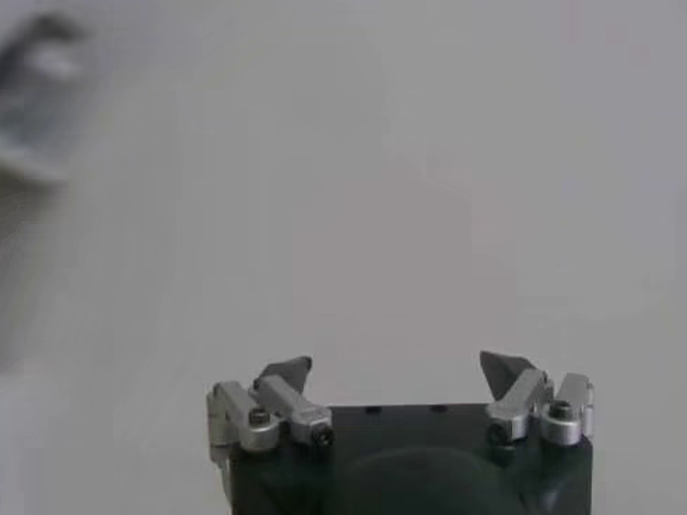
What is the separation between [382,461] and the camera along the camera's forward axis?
0.135 metres

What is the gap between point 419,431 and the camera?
154mm

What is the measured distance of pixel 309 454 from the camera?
0.147m

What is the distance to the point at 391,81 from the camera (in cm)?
45.8

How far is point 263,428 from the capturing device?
0.150 m

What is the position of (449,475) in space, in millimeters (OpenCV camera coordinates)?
(30, 61, 127)

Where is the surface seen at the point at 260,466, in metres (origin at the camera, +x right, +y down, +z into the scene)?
(-0.025, 0.063, 0.142)

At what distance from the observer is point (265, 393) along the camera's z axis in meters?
0.176

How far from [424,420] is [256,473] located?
0.057 meters

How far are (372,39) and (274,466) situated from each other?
1.449 ft

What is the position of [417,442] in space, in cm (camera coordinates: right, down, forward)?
(2.4, 6.1, 14.9)

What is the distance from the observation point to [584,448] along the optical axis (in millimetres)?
143

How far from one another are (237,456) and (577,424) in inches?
4.36

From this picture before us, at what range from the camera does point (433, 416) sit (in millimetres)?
159

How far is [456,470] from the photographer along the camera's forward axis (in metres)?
0.128
